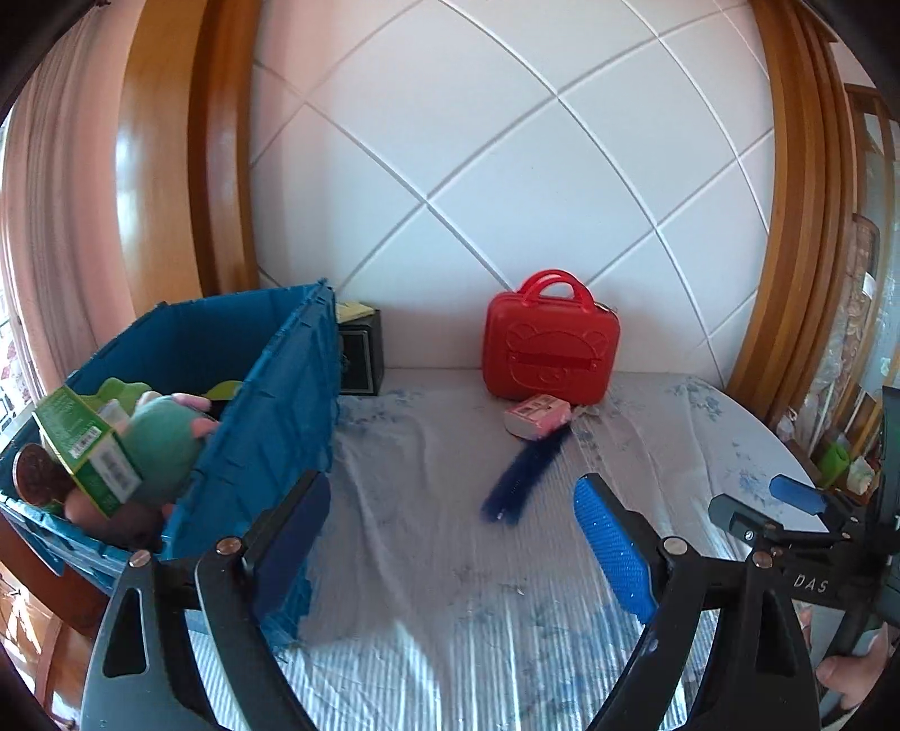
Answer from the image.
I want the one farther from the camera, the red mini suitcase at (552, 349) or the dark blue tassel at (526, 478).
The red mini suitcase, I'd say.
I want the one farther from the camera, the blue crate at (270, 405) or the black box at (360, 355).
The black box, I'd say.
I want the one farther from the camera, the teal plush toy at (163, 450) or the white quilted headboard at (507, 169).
The white quilted headboard, I'd say.
